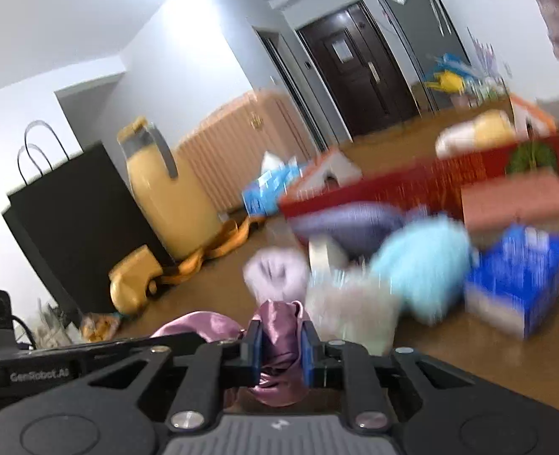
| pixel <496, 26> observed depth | 1130 mm |
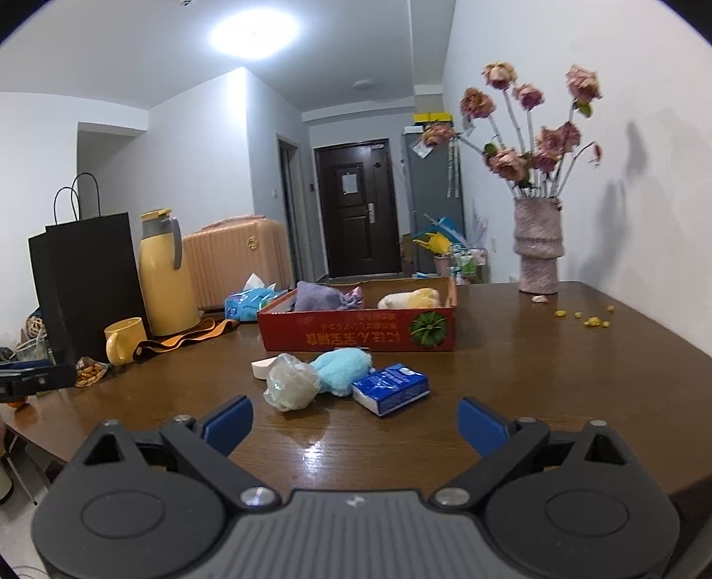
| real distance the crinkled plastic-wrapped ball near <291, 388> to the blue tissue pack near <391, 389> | 112 mm |
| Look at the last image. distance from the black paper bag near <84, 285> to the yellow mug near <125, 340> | 161 mm |
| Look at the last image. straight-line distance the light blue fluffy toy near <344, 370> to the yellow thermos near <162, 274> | 563 mm |
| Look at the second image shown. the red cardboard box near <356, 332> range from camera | 515 mm |
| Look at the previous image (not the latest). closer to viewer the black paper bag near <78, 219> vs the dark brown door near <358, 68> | The black paper bag |
